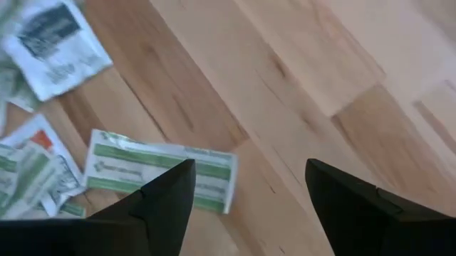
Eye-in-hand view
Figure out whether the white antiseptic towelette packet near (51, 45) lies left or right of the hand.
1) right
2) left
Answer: 2) left
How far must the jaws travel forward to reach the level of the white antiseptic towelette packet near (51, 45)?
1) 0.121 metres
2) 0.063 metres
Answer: 2) 0.063 metres
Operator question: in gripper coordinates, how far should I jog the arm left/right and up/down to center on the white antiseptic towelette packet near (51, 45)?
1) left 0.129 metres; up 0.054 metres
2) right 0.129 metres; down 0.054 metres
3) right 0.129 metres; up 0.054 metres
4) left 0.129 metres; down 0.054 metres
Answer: 1) left 0.129 metres; up 0.054 metres
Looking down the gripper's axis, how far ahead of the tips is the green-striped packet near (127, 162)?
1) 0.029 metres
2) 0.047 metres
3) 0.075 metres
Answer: 1) 0.029 metres
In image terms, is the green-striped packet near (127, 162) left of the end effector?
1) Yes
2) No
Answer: 1) Yes
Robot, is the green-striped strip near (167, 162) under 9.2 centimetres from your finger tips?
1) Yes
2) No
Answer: 1) Yes
